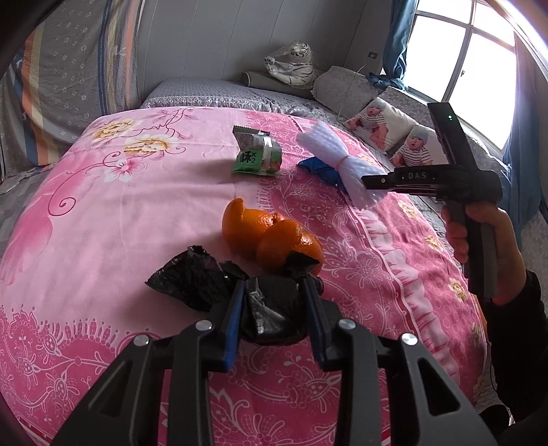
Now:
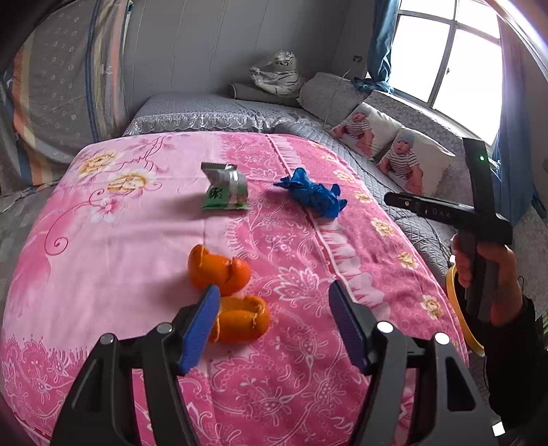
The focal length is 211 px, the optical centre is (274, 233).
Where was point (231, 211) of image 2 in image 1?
[262, 178]
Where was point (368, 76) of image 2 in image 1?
[383, 73]
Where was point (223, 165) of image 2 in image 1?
[256, 131]
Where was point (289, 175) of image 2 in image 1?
hidden
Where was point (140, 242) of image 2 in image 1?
[162, 201]
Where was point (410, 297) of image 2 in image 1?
[439, 277]
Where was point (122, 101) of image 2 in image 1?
[134, 83]
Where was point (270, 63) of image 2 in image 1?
[286, 54]
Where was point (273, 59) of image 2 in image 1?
[289, 50]
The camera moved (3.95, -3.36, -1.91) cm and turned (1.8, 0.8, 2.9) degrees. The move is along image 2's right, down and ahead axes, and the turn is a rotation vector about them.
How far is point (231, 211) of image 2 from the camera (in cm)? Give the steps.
Same point in image 1: (262, 178)
Lens distortion: small
Without the rotation = (262, 178) rotated by (-1.8, -0.8, -2.9) degrees = (257, 186)
Shift in x = 257 − 231 = 26 px
Pixels from centre = 257 − 274 = -17 px
Depth = (focal length × move right − pixels from centre × move ahead) / shift = (211 × 3.95 − (-17) × (-1.91)) / 26 = (833.45 − 32.47) / 26 = 800.98 / 26 = 30.8 cm
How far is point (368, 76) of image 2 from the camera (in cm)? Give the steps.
Same point in image 1: (383, 73)
Lens distortion: too large to triangulate
Depth by eye ≈ 148.4 cm
